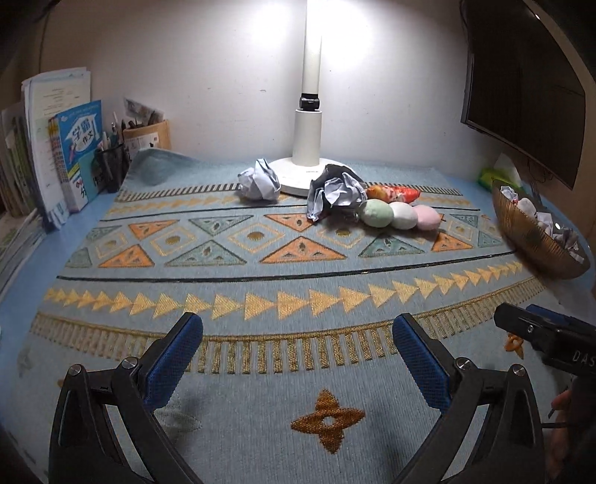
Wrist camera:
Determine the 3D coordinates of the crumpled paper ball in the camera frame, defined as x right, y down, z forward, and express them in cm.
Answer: (-4.5, -8.6, 27.9)
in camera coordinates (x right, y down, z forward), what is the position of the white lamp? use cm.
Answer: (2.3, -19.5, 34.3)
